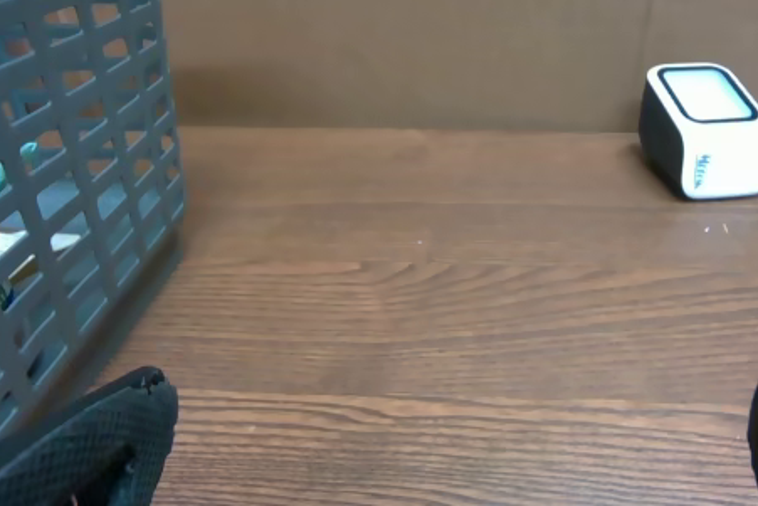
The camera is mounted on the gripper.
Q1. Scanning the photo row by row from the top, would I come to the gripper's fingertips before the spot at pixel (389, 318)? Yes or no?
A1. No.

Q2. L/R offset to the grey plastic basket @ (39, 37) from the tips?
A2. Left by 17.6 cm.

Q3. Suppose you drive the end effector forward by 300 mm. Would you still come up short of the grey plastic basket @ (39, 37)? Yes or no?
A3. No.

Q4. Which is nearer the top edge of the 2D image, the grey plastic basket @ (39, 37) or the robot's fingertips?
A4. The grey plastic basket @ (39, 37).

